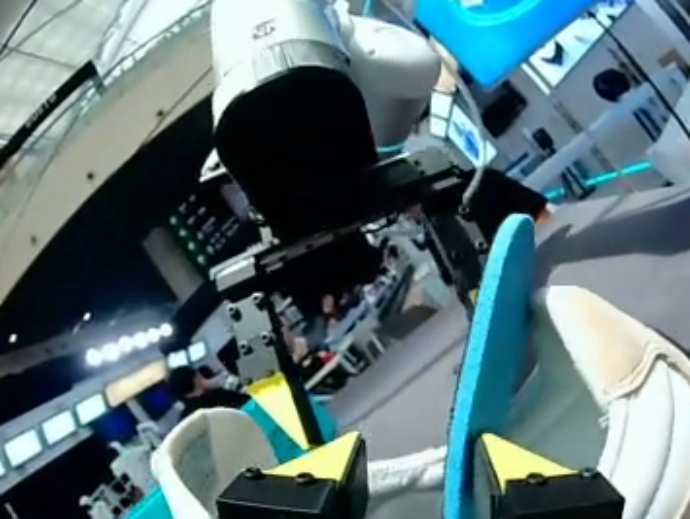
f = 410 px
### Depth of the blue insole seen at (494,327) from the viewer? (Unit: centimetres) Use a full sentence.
From the viewpoint of this photo, the blue insole seen at (494,327) is 11.5 cm away.

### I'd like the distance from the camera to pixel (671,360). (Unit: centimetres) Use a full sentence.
Relative to the camera, pixel (671,360) sits at a depth of 8.7 cm.

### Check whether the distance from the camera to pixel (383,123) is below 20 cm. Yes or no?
No

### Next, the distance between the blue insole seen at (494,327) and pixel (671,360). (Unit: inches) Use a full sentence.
Pixel (671,360) lies at a distance from the blue insole seen at (494,327) of about 2.2 in.

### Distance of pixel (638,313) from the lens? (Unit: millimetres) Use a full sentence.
Seen from the camera, pixel (638,313) lies at a depth of 265 mm.

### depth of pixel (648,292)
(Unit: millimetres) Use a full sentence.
Pixel (648,292) sits 278 mm from the camera.

